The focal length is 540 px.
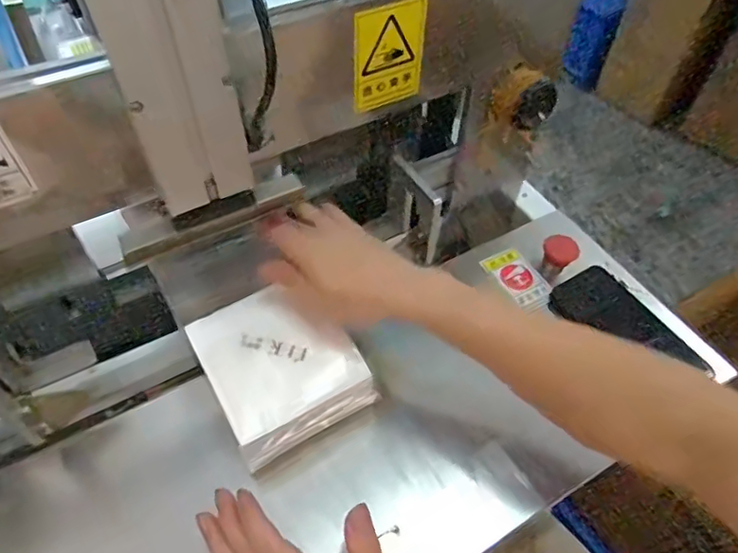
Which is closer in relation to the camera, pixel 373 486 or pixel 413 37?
pixel 413 37

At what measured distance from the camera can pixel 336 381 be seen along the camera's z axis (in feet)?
1.456

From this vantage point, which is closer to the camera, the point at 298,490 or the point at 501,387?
the point at 298,490

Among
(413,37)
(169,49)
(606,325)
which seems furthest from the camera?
(606,325)

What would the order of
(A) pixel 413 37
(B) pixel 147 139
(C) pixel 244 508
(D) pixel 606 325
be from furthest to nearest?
(D) pixel 606 325 > (A) pixel 413 37 > (C) pixel 244 508 > (B) pixel 147 139

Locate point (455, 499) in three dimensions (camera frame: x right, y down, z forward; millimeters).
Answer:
(73, 190, 460)

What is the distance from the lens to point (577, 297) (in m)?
0.579

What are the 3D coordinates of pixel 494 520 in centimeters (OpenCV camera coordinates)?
(10.5, 20.6, 45.6)

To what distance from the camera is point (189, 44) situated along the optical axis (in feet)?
0.959

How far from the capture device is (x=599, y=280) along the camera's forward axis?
0.593m

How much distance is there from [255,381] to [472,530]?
0.715 feet

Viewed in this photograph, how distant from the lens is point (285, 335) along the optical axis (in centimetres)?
45.3

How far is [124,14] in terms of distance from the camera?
10.69 inches

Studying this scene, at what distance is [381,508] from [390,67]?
0.358 meters

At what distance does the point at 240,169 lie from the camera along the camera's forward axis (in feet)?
1.246

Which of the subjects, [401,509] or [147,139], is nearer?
[147,139]

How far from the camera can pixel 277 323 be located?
0.456 m

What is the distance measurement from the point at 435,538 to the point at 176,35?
0.406m

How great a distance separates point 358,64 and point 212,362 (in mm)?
258

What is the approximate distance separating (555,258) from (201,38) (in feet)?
1.494

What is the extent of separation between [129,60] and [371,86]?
191 mm

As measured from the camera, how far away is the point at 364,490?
0.461 m

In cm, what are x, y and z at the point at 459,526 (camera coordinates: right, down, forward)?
(7.5, 20.8, 44.9)
